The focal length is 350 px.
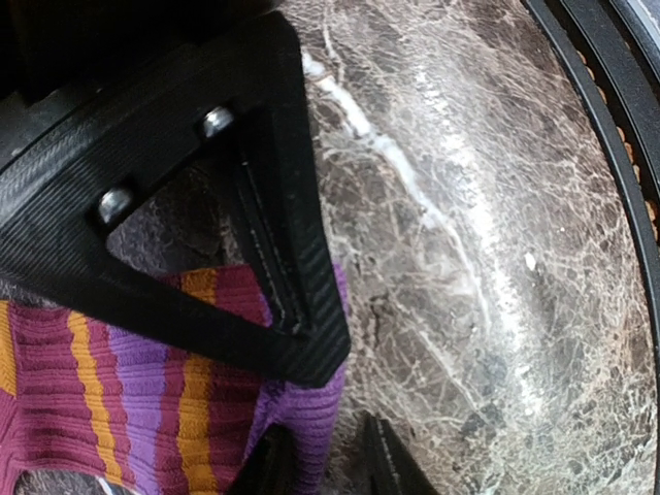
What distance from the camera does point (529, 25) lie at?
9.4cm

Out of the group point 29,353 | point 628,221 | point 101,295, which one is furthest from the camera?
point 29,353

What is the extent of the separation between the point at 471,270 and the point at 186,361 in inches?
3.46

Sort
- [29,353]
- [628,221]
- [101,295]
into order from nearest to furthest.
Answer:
1. [101,295]
2. [628,221]
3. [29,353]

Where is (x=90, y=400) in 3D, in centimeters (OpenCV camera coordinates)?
(-8.8, 5.7, 10.6)

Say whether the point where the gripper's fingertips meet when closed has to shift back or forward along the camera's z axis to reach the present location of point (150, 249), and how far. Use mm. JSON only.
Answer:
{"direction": "forward", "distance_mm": 18}

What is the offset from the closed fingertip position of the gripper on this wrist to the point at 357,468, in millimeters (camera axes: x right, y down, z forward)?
(9, 14, 2)

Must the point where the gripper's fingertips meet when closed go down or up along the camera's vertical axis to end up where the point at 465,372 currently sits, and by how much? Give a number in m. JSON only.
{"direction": "up", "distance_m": 0.018}

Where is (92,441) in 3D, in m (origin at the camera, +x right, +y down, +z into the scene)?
(-0.090, 0.076, 0.104)

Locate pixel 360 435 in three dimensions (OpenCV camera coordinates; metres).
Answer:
(0.012, 0.056, 0.096)

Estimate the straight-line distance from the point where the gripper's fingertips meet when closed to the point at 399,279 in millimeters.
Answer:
50

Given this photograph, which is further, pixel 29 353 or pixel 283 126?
pixel 29 353

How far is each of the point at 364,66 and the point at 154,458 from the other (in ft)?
0.482

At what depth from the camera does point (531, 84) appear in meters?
0.093

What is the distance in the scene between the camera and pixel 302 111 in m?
0.063

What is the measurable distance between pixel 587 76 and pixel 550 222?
5.8 cm

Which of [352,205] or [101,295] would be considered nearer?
[101,295]

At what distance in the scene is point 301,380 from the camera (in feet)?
0.256

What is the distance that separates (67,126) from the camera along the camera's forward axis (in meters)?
0.036

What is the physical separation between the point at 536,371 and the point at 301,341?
0.072 metres

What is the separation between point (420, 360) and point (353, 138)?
6.7cm

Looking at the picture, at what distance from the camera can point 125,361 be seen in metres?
0.103

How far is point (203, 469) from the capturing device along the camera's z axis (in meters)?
0.093

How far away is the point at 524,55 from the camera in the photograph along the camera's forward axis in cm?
9.4

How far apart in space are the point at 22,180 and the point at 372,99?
0.312ft

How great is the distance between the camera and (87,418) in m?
0.106
